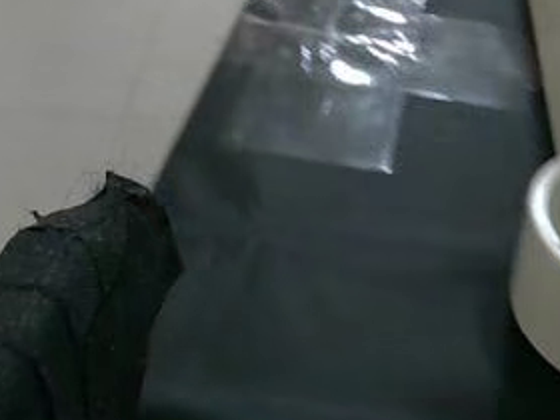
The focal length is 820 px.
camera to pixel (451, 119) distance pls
Depth: 28.9 centimetres.

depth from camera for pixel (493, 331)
The depth is 22.1 centimetres.

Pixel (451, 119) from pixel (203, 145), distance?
About 8.9 centimetres.

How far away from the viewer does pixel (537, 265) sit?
Estimated at 20.3 centimetres.

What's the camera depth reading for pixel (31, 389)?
It's roughly 7.1 centimetres from the lens.

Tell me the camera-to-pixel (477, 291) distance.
The camera is 23.1 centimetres from pixel (477, 291).

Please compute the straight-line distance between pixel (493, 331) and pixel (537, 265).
2.7 centimetres or so.

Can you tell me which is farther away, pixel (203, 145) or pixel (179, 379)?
Pixel (203, 145) lies farther out.

